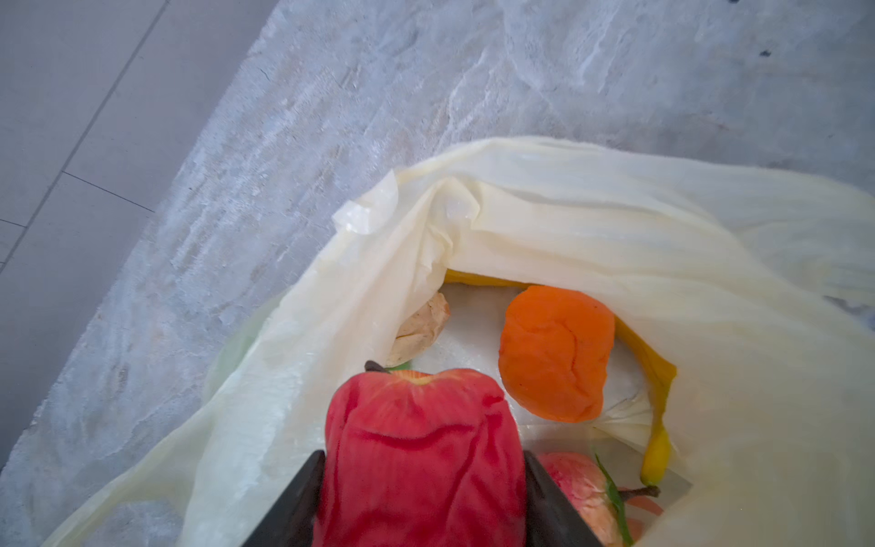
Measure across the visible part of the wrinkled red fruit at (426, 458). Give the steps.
Real span ≈ 4.8 cm
Endpoints: (326, 458), (522, 458)
Span in the image = 522 - 326 = 196 px
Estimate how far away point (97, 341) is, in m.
0.307
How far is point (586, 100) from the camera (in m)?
0.228
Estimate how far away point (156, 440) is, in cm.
26.7
